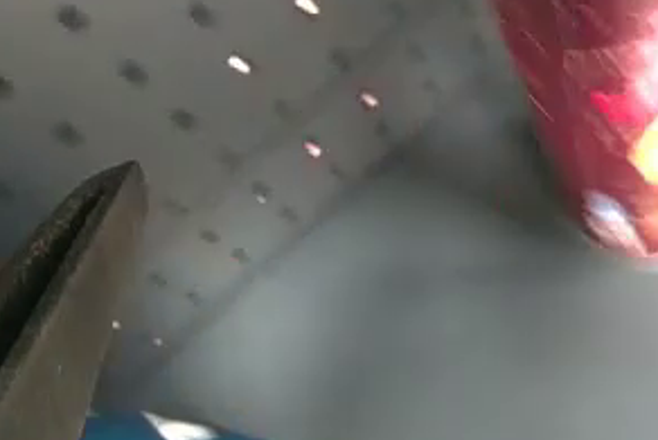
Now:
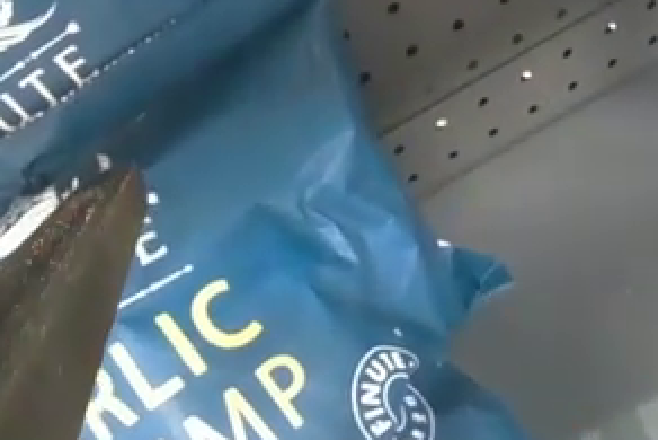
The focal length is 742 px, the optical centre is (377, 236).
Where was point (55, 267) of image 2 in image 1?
on the gripper
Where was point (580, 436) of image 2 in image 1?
out of view
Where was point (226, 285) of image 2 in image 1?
out of view
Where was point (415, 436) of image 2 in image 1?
out of view
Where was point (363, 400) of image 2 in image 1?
out of view
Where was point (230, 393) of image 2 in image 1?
out of view
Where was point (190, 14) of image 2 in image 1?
out of view
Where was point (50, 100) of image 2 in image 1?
out of view
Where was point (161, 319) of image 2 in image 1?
out of view
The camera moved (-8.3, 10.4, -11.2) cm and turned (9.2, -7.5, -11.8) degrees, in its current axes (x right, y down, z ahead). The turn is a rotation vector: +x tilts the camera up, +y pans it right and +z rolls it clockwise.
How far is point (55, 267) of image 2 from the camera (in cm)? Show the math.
Same point in image 1: it moves with the camera, so can't triangulate
Estimated depth ≈ 9.3 cm
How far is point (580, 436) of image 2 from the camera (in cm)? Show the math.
Same point in image 1: out of view, so can't triangulate
Estimated depth ≈ 28.1 cm
